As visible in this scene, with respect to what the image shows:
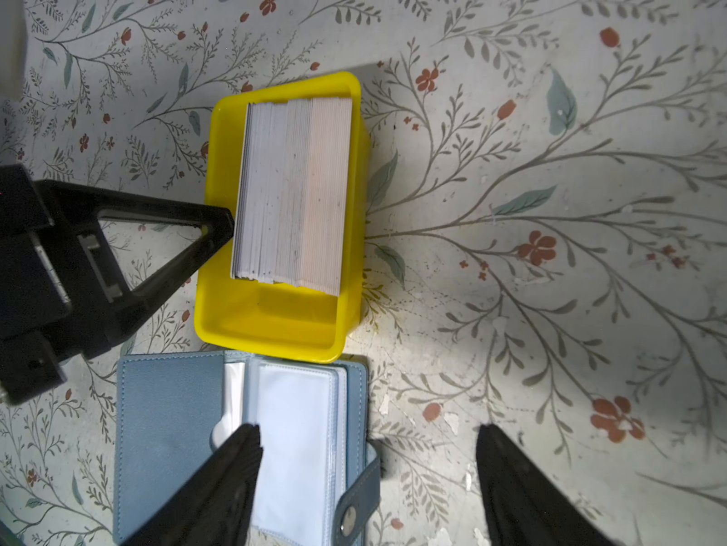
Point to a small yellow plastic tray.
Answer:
(274,331)

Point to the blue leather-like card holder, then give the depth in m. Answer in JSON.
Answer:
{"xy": [166, 426], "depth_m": 0.181}

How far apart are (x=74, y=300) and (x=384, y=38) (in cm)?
19.5

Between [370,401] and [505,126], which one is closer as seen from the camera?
[505,126]

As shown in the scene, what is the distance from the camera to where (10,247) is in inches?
3.68

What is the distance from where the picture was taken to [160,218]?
0.462 ft

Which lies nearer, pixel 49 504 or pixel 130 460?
pixel 130 460

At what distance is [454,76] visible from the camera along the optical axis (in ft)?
0.539

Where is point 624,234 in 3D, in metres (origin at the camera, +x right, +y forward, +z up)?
(0.115, 0.131, 0.016)

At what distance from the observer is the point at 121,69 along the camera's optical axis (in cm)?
29.0

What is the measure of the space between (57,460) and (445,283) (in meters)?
0.386

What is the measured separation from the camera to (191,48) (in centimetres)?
25.2

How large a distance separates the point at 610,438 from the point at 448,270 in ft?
0.317

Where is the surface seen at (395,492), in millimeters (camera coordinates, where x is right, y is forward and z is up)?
(18, 166, -110)

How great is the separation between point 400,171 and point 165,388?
0.178 meters

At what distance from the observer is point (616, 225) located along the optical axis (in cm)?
13.2

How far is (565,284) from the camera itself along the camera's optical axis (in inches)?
5.46

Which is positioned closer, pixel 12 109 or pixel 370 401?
pixel 370 401

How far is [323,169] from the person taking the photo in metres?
0.146
